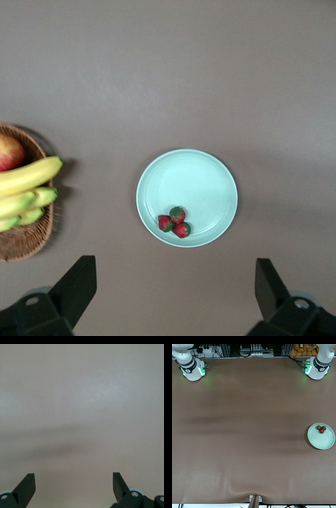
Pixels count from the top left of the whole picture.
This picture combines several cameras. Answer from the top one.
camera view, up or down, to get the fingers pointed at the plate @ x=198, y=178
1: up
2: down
1: up
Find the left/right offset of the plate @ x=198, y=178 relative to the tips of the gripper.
0.020 m to the right
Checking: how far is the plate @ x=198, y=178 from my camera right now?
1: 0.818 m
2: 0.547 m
2: 0.547 m
